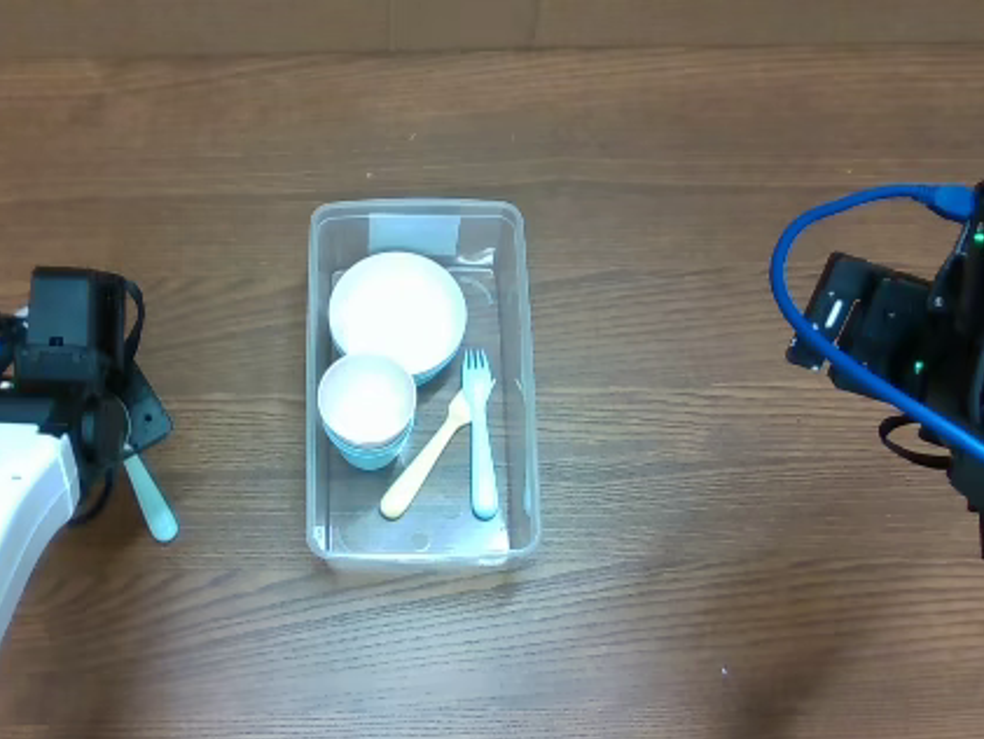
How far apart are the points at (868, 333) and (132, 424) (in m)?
0.491
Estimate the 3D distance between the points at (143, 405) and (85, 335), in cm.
13.4
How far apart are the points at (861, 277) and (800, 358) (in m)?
0.057
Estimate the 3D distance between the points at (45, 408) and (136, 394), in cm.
19.4
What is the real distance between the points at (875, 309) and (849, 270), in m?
0.029
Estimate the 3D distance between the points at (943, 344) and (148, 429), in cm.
51.6
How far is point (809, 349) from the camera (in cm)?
61.8
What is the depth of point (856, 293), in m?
0.597
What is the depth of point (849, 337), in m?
0.586
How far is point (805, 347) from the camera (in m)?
0.618
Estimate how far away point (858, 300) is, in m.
0.587
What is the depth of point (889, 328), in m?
0.581
